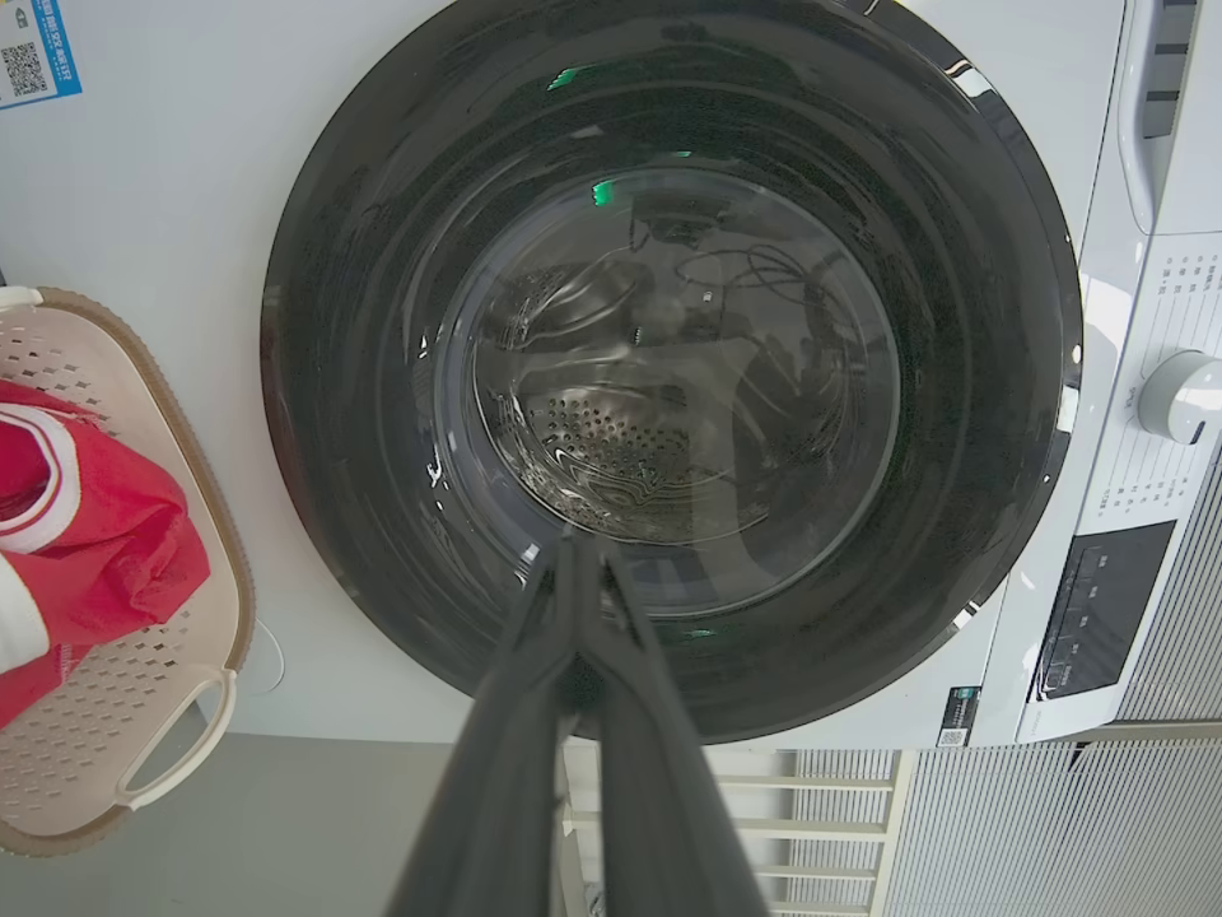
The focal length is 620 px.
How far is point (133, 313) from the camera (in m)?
0.38
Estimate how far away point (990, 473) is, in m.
0.33
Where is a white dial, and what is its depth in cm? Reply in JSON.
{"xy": [1188, 396], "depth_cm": 32.3}
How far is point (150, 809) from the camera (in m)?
0.48
